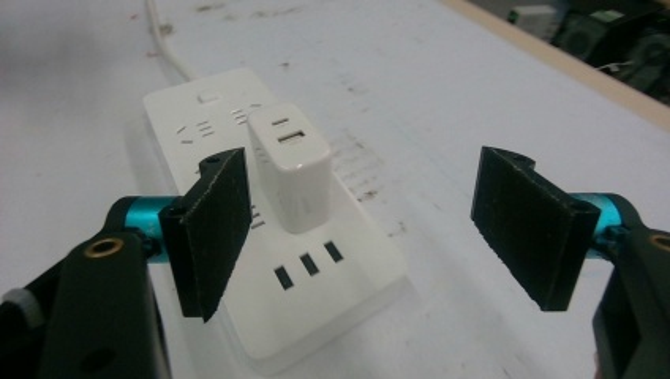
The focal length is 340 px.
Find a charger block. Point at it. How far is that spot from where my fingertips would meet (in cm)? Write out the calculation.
Where the fingertips would meet: pixel (361, 209), depth ≈ 11.2 cm
Charger block: pixel (288, 166), depth ≈ 14.4 cm
Forward = object depth − fingertip depth = 14.4 − 11.2 = 3.2 cm
Right of the fingertips ≈ -2.8 cm
Down from the fingertips ≈ -1.6 cm
Distance = √(forward² + right² + down²) = √(3.2² + (-2.8)² + (-1.6)²) = 4.5 cm
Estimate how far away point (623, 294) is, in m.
0.07
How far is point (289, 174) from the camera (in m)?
0.14
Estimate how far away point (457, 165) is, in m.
0.26
